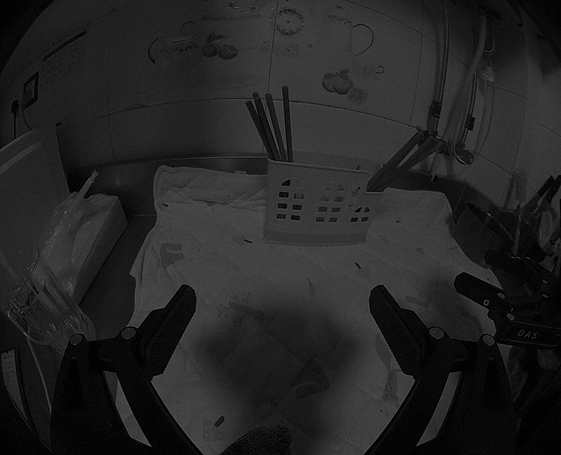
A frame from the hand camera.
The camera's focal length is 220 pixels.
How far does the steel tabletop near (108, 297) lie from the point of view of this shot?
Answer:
22.9 centimeters
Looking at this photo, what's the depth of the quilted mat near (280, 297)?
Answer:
27.3 centimeters
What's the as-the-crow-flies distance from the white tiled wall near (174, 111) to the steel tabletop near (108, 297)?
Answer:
33.7 centimeters
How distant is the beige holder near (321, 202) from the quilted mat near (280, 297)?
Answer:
14.9 centimeters
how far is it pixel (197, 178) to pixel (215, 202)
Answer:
5.7 centimeters
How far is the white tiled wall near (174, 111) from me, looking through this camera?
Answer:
32.3 centimeters
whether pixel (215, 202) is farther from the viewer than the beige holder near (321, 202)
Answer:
Yes
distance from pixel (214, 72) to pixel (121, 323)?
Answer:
42.0 centimeters
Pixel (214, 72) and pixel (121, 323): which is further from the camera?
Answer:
Pixel (214, 72)
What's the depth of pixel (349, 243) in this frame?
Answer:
37.6 centimeters
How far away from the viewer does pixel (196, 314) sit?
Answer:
23.2 centimeters
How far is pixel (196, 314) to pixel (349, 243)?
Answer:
27.7 centimeters
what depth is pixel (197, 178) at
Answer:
35.8 centimeters
